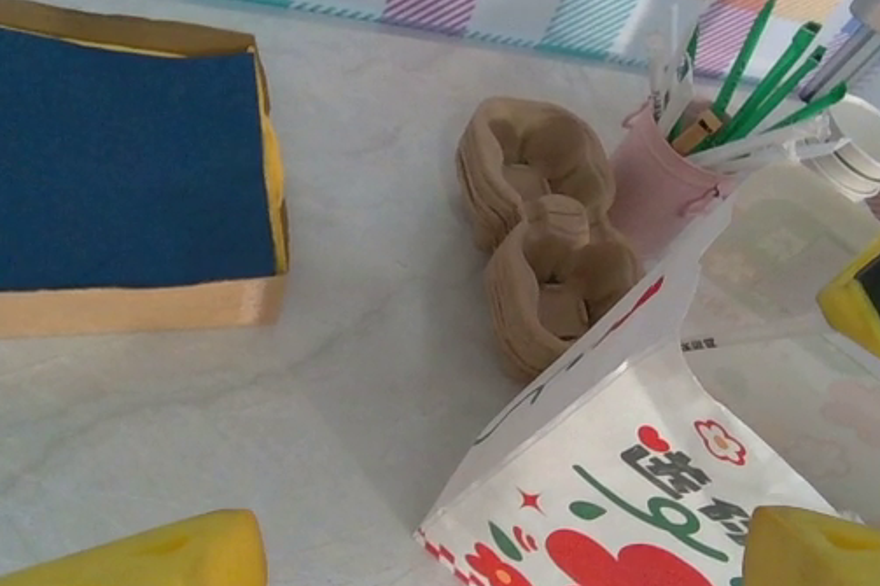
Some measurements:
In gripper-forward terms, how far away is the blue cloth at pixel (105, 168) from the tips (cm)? 33.2 cm in the pointing direction.
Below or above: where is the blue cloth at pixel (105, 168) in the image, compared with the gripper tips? The blue cloth at pixel (105, 168) appears above the gripper tips in the image.
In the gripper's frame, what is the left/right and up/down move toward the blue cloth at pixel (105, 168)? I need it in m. Go 0.236 m left and 0.045 m down.
